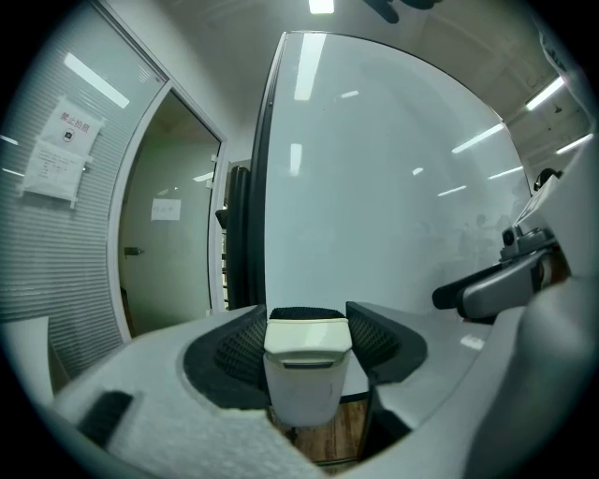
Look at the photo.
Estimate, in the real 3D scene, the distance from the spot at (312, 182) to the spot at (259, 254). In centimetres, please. That's roughly 9.8 centimetres.
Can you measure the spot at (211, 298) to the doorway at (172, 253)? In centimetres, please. That's roughly 62.9 centimetres.
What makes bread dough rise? Yeast
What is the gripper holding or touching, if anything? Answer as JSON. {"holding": null}
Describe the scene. A fisheye view shows an indoor room with a large, glossy whiteboard-like panel in the middle. To the left are a glass door and a striped glass wall with paper signs on them. Pale and black gripper parts fill the foreground, and bright ceiling lights reflect off the board.
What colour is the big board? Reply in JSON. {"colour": "white"}
